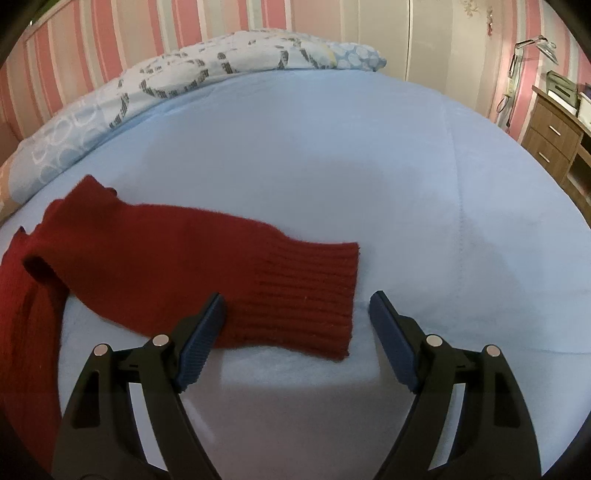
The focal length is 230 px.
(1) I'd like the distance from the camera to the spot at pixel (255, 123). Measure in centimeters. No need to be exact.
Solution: 28
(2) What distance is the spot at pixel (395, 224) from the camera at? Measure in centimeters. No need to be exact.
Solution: 16
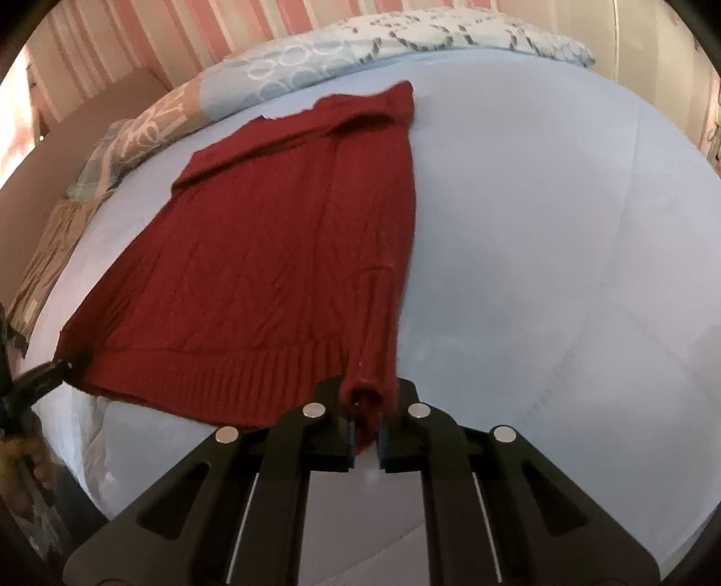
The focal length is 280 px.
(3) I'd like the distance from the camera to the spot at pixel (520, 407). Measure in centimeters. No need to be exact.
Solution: 13
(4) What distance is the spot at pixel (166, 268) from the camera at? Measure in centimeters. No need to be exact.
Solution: 26
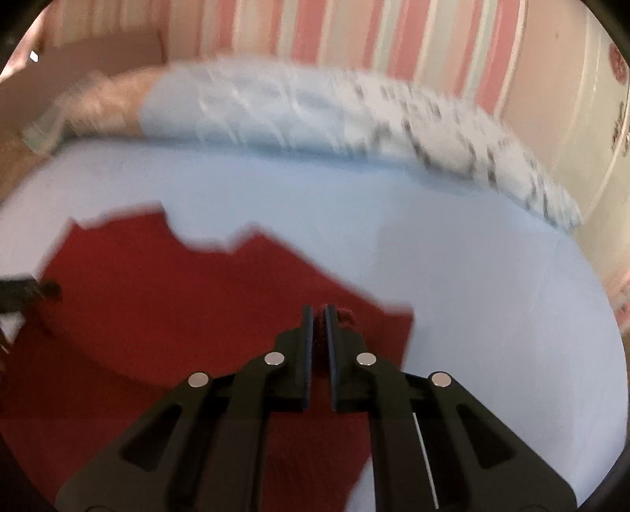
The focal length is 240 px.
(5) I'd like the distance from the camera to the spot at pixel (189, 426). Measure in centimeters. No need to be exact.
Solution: 4
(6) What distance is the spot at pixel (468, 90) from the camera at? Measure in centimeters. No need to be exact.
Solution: 93
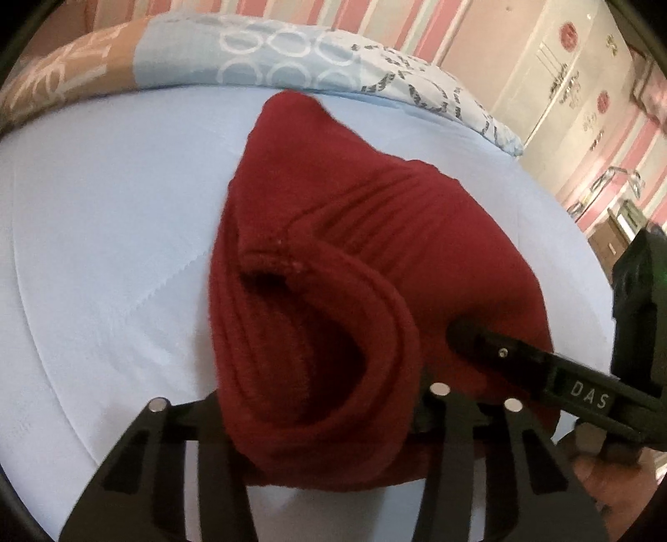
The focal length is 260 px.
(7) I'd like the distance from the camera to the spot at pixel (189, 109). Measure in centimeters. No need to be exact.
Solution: 28
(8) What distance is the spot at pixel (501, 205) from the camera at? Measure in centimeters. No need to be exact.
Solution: 37
